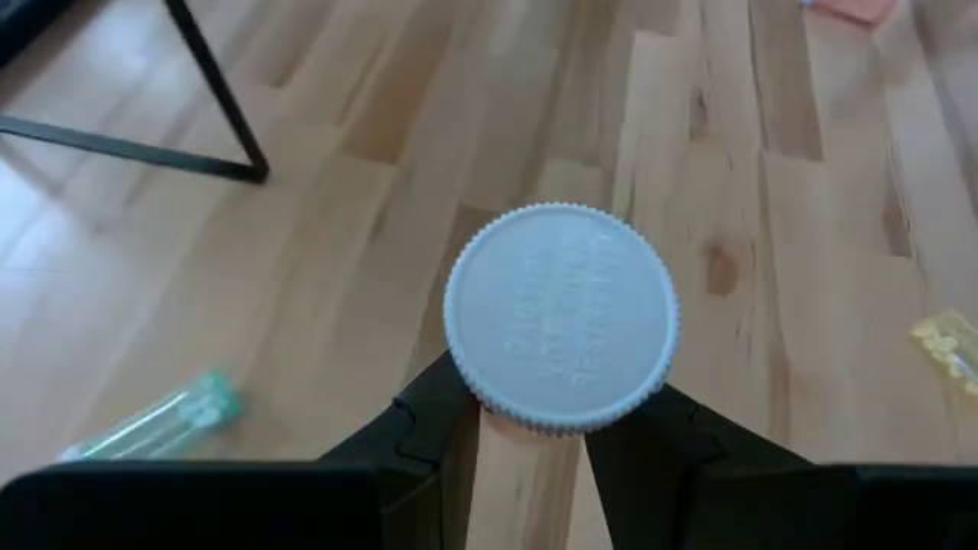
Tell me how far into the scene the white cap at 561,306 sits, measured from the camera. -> The camera is 71 millimeters from the white cap at 561,306.
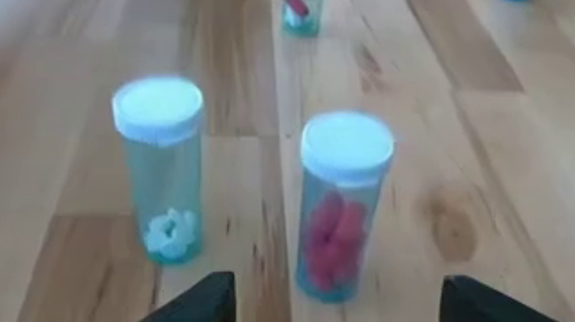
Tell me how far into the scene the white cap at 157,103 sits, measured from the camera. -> The camera is 170 millimeters from the white cap at 157,103.
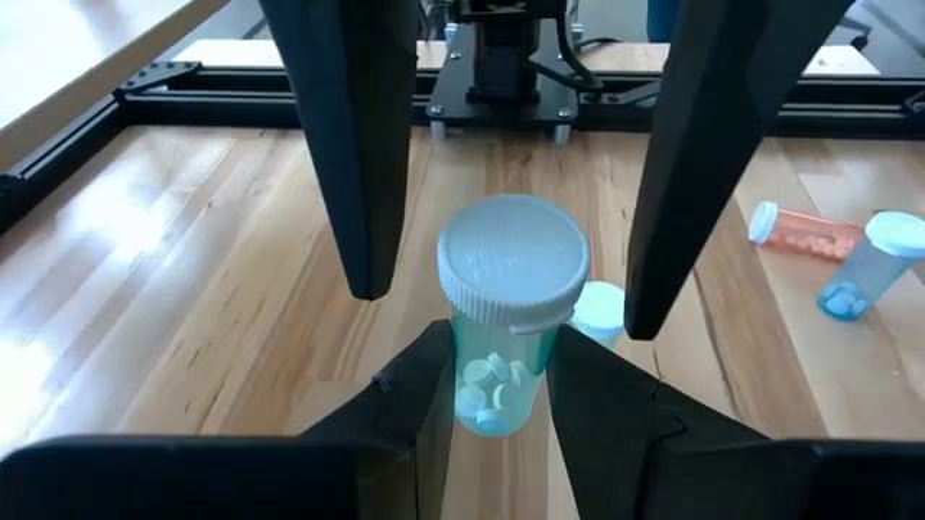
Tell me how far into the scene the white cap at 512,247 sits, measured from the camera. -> The camera is 81 millimeters from the white cap at 512,247.
